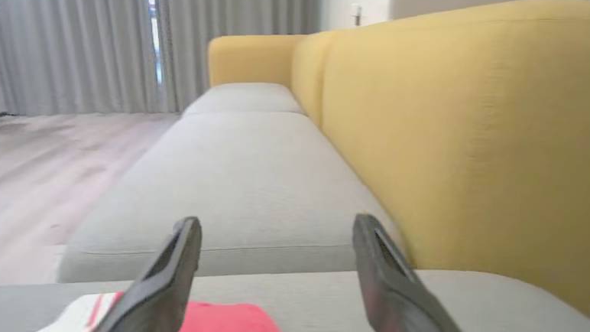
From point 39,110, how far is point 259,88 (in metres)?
2.433

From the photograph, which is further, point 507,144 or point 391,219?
point 391,219

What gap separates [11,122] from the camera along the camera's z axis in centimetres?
309.4

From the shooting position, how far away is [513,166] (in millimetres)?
504

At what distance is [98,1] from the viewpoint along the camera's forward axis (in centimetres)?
323.1

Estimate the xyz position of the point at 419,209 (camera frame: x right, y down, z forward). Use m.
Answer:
(0.201, 0.071, 0.617)

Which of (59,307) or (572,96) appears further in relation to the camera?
(572,96)

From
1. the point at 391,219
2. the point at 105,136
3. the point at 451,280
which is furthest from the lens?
the point at 105,136

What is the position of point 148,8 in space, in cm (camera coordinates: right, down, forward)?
(-127.0, -136.5, 329.2)

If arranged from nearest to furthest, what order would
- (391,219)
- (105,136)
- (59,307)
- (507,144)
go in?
1. (59,307)
2. (507,144)
3. (391,219)
4. (105,136)

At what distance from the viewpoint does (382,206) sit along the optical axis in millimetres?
768

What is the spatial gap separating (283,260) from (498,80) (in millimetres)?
369

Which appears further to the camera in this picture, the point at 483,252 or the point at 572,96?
the point at 483,252

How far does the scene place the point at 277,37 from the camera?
106.58 inches

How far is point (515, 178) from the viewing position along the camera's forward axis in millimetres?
509

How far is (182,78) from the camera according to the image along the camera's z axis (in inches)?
136.64

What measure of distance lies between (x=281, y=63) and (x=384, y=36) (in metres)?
1.844

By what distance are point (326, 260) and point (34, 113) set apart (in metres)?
3.826

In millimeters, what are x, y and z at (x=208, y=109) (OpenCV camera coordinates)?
(-382, -245, 1657)

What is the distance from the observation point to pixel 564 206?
52.2 cm

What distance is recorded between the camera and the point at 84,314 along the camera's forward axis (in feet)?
1.073

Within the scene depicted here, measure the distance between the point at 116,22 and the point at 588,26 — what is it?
3569 millimetres

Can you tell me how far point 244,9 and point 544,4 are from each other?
3.179m
